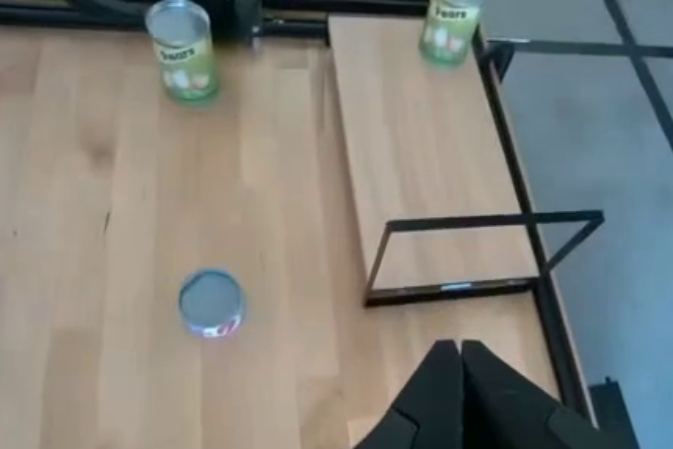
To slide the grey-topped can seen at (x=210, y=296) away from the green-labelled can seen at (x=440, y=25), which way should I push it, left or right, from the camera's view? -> left
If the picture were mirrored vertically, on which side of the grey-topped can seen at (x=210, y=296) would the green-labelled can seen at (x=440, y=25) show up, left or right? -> right
